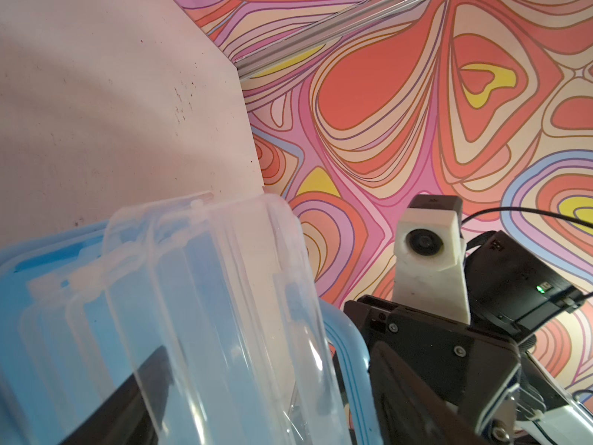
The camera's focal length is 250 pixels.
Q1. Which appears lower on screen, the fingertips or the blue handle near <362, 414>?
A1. The blue handle near <362, 414>

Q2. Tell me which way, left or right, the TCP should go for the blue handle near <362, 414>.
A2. Right

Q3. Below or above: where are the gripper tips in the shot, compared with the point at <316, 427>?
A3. Above

